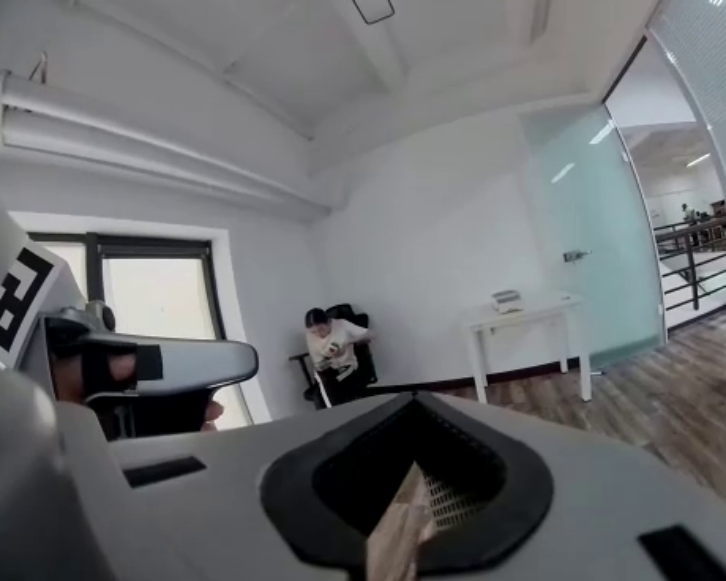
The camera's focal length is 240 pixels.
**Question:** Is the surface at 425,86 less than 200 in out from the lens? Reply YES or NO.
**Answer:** YES

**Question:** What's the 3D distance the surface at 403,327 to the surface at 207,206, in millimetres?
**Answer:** 1965 mm

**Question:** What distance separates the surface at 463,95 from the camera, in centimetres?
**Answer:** 188.1 cm

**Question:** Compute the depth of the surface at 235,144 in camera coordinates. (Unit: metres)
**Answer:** 1.851 m

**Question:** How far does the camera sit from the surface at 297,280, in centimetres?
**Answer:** 235.6 cm

